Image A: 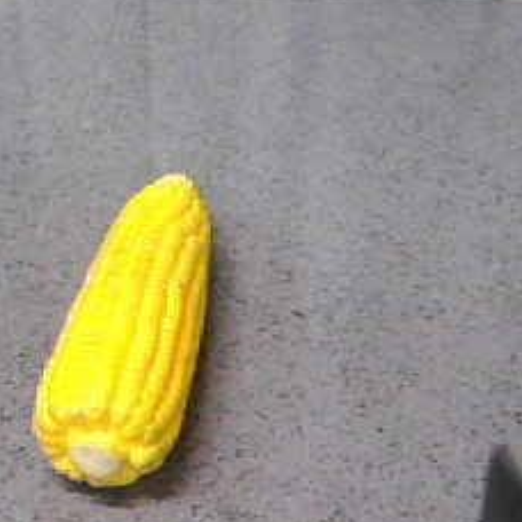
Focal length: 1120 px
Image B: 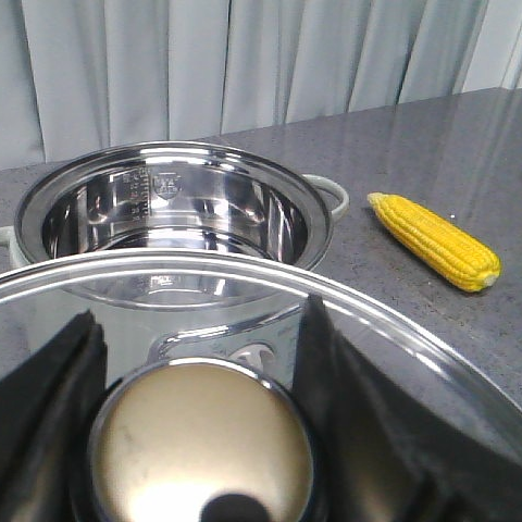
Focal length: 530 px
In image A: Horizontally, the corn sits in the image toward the left.
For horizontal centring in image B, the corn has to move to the left.
